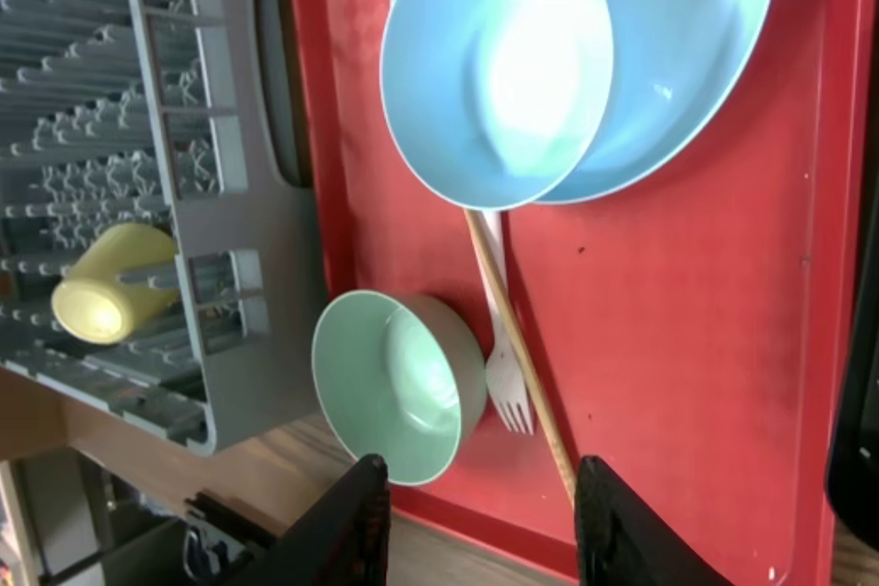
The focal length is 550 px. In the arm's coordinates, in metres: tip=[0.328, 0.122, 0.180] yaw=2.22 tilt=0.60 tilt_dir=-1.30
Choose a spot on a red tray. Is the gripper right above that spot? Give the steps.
Red tray: pixel (683, 278)
Going straight down, the gripper lands at: (707, 281)
Gap right in the image ≈ -0.010 m
Gap up in the image ≈ 0.000 m
Image right, in the arm's axes = (cos(yaw), sin(yaw)) = (cos(2.22), sin(2.22)) = (-0.605, 0.797)
Image up, in the arm's axes = (-sin(yaw), cos(yaw)) = (-0.797, -0.605)
Move = gap right * image right + gap up * image up = -0.010 * (-0.605, 0.797) + 0.000 * (-0.797, -0.605) = (0.006, -0.008) m
New position = tip + move = (0.328, 0.122) + (0.006, -0.008) = (0.334, 0.114) m
Length of the move = sqrt(0.006^2 + (-0.008)^2) = 0.010 m
Lined up (within 0.02 m)? 0.010 < 0.02, so yes
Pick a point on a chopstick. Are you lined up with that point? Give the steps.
Chopstick: pixel (476, 224)
Going straight down, the gripper lands at: (707, 281)
Gap right in the image ≈ -0.120 m
Gap up in the image ≈ 0.018 m
Image right, in the arm's axes = (cos(yaw), sin(yaw)) = (cos(2.22), sin(2.22)) = (-0.605, 0.797)
Image up, in the arm's axes = (-sin(yaw), cos(yaw)) = (-0.797, -0.605)
Move = gap right * image right + gap up * image up = -0.120 * (-0.605, 0.797) + 0.018 * (-0.797, -0.605) = (0.058, -0.107) m
New position = tip + move = (0.328, 0.122) + (0.058, -0.107) = (0.386, 0.015) m
Length of the move = sqrt(0.058^2 + (-0.107)^2) = 0.122 m
Lined up (within 0.02 m)? 0.122 >= 0.02, so no
